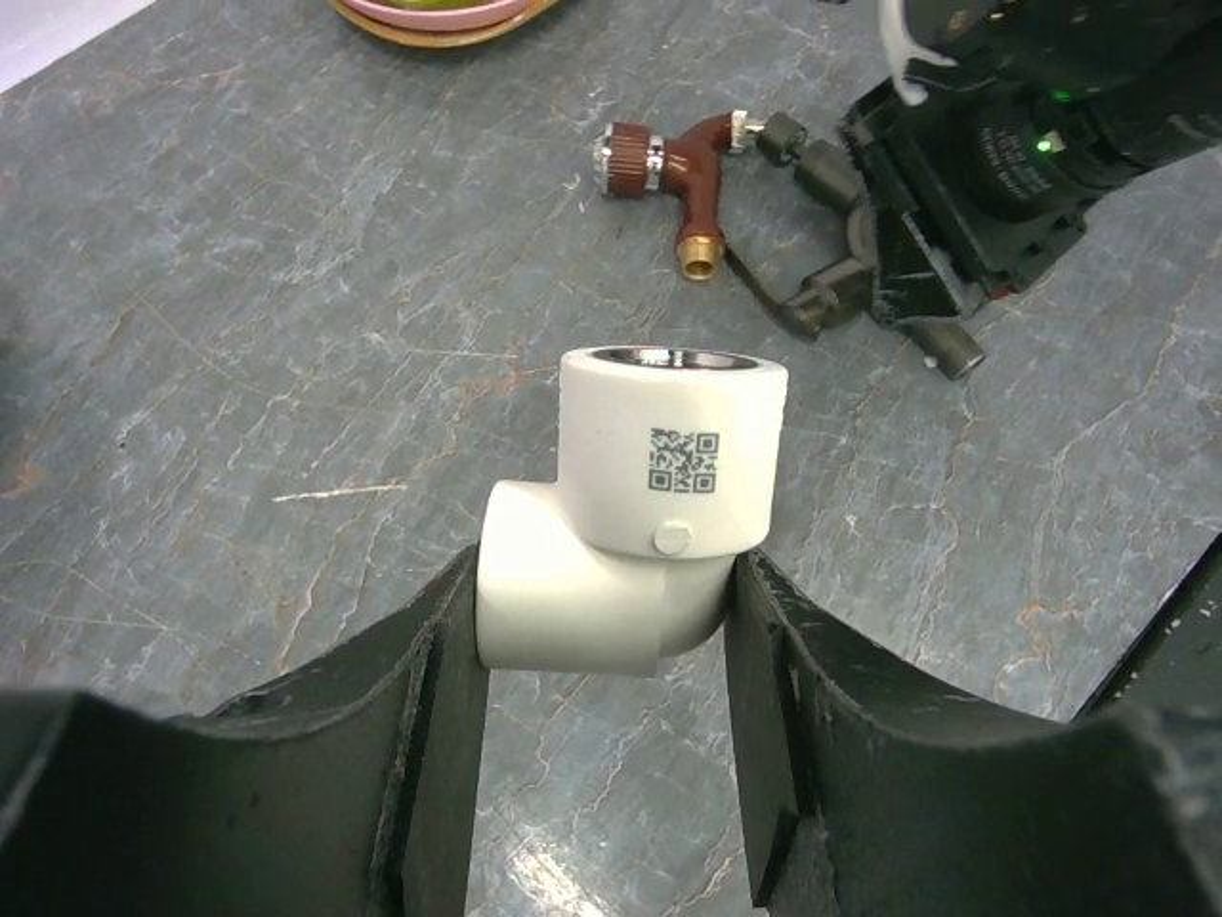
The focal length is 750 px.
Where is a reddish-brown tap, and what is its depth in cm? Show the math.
Location: (638, 161)
Edge pixels: (595, 162), (718, 196)
Span in the image = √((718 − 595)² + (196 − 162)²) = 128 px
Actual span ≈ 7.0 cm
Depth = focal length × actual span / span in the image = 750 × 7.0 / 128 = 41.0 cm
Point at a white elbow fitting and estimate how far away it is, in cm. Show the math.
Location: (604, 562)
Edge pixels: (608, 670), (647, 348)
Span in the image = √((647 − 608)² + (670 − 348)²) = 324 px
Actual span ≈ 5.6 cm
Depth = focal length × actual span / span in the image = 750 × 5.6 / 324 = 13.0 cm
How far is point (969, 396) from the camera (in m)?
0.38
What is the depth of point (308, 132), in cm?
46.2
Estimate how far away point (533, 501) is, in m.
0.13
